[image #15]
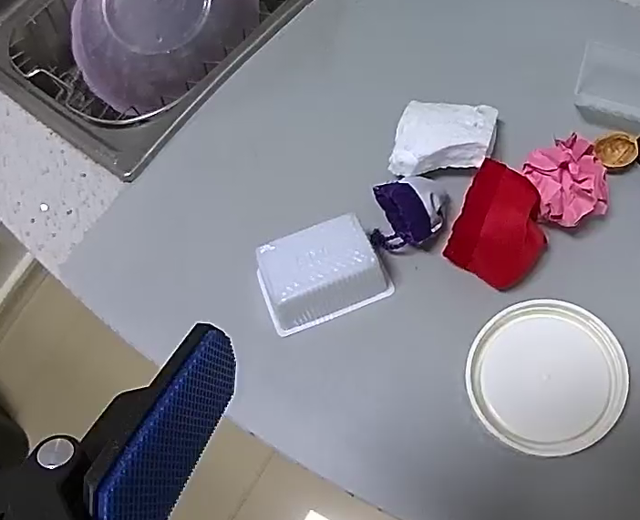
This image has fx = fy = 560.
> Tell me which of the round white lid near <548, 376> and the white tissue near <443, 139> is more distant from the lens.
The white tissue
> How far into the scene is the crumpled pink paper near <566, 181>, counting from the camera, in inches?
13.0 inches
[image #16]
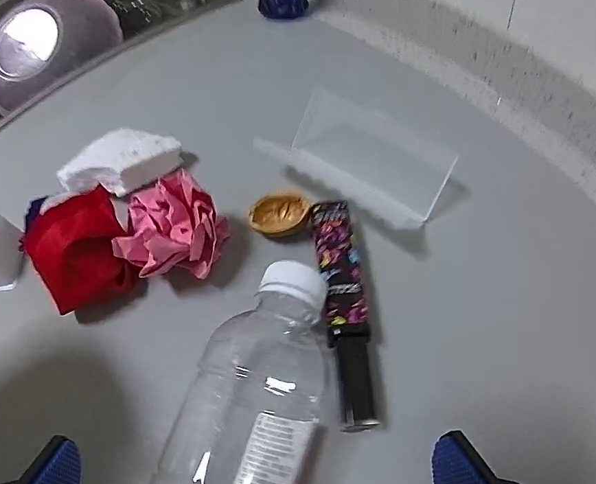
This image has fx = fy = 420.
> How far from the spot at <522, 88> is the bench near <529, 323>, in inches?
8.3 inches
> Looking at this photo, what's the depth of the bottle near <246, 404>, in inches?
7.9 inches
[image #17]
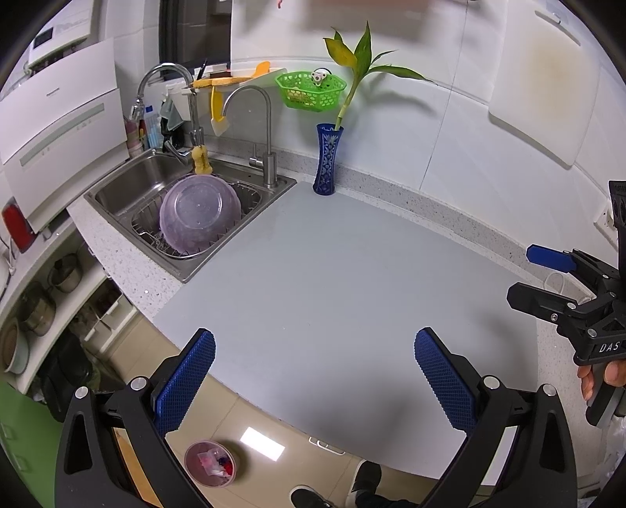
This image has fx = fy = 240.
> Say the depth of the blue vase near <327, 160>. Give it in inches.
20.6 inches
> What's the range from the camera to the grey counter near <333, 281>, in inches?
16.3 inches
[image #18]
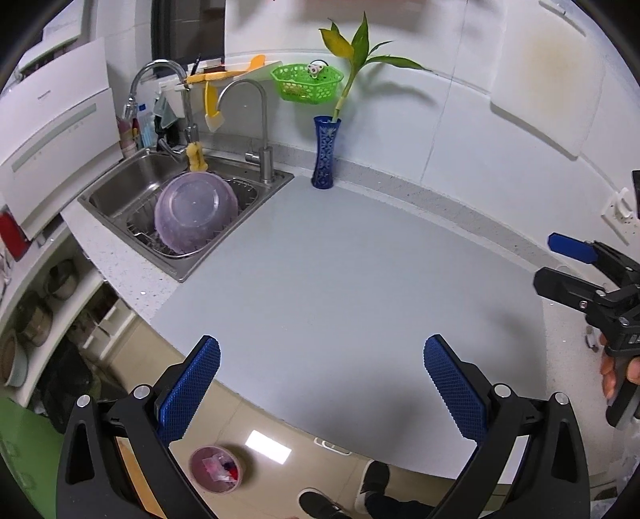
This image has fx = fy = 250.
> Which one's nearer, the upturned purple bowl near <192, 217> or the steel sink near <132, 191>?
The upturned purple bowl
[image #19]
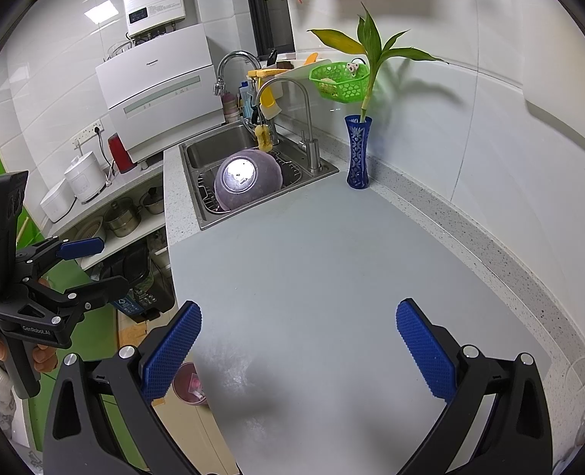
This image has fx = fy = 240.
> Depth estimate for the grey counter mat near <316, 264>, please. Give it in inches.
16.5 inches
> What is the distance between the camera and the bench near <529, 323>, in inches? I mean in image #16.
8.7 inches
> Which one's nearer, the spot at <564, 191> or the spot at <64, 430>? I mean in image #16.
The spot at <64, 430>
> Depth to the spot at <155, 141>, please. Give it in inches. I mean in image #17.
30.5 inches
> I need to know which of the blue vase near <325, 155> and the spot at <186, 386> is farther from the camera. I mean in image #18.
The blue vase near <325, 155>
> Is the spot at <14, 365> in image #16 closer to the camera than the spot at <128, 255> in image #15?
Yes
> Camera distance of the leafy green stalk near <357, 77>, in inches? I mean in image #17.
14.2 inches
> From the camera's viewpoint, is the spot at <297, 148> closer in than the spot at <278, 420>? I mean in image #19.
No
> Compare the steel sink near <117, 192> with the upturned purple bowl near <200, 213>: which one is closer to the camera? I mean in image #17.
The upturned purple bowl
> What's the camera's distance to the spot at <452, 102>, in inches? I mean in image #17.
13.8 inches
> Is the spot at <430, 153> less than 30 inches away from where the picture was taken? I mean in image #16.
Yes
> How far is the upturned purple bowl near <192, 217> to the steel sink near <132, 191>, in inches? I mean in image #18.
25.0 inches
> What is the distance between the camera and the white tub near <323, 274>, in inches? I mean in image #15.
12.8 inches
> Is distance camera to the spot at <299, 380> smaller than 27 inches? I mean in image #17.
Yes
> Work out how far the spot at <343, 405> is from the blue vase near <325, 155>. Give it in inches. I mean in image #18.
19.4 inches
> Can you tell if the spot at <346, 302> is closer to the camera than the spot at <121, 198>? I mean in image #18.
Yes
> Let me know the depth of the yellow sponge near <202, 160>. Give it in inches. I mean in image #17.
21.8 inches
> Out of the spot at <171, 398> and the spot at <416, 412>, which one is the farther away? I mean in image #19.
The spot at <171, 398>
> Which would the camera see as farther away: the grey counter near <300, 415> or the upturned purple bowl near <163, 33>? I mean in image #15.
The upturned purple bowl
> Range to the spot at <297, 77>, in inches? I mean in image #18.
17.3 inches
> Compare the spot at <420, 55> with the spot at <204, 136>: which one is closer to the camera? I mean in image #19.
The spot at <420, 55>
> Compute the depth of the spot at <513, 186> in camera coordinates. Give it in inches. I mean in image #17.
15.2 inches
